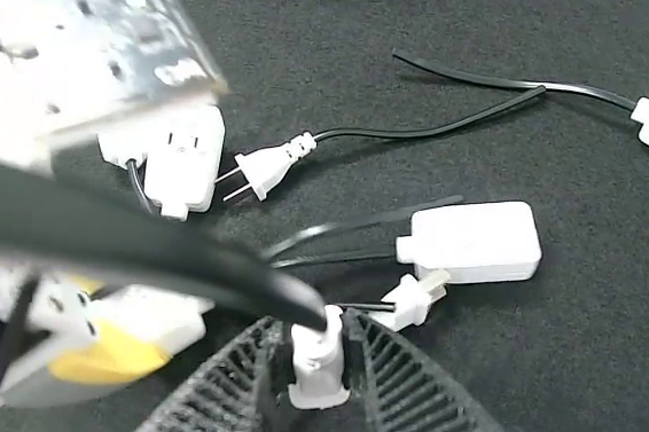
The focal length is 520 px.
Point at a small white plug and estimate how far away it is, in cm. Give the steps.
Pixel: (414, 297)
Endpoints: (398, 286), (428, 310)
Span in the image = √((428 − 398)² + (310 − 286)²) = 38 px
True span ≈ 1.6 cm
Depth = focal length × true span ÷ span in the image = 520 × 1.6 ÷ 38 = 21.9 cm
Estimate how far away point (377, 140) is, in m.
0.266
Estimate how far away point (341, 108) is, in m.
0.279
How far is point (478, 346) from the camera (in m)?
0.208
